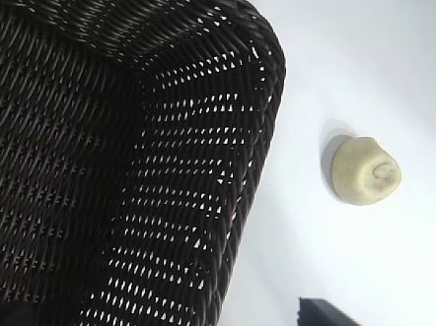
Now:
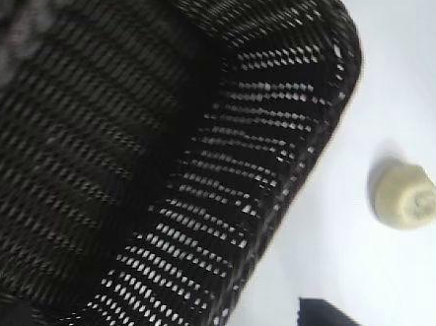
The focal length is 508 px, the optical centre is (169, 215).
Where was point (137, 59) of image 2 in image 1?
[42, 106]
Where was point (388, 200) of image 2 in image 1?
[345, 179]
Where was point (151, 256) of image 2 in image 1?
[108, 317]
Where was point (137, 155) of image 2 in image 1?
[68, 209]
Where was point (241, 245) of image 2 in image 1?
[199, 287]
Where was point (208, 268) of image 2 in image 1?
[170, 320]
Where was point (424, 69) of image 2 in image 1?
[351, 37]
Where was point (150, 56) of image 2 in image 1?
[56, 99]
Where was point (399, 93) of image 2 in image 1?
[332, 68]
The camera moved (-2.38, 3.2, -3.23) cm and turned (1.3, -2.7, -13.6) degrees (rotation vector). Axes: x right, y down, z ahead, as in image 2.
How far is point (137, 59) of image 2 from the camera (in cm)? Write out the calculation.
Same point in image 1: (42, 106)
Lens distortion: small
With the camera's turn undone = (42, 106) rotated by (-1.3, 2.7, 13.6) degrees = (95, 95)
Shift in x = 95 - 137 = -42 px
Pixels from centre = 95 - 169 = -74 px
Depth = (focal length · move right - pixels from centre · move ahead) / shift = (508 · (-2.38) - (-74) · (-3.23)) / (-42) = (-1209.04 - 239.02) / (-42) = -1448.06 / (-42) = 34.5 cm
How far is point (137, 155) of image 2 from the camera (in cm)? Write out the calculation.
Same point in image 1: (68, 209)
Lens distortion: small
With the camera's turn undone = (68, 209) rotated by (-1.3, 2.7, 13.6) degrees = (95, 200)
Shift in y = 200 - 155 = 45 px
Pixels from centre = 200 - 215 = -15 px
Depth = (focal length · move down - pixels from centre · move ahead) / shift = (508 · 3.2 - (-15) · (-3.23)) / 45 = (1625.6 - 48.45) / 45 = 1577.15 / 45 = 35.0 cm
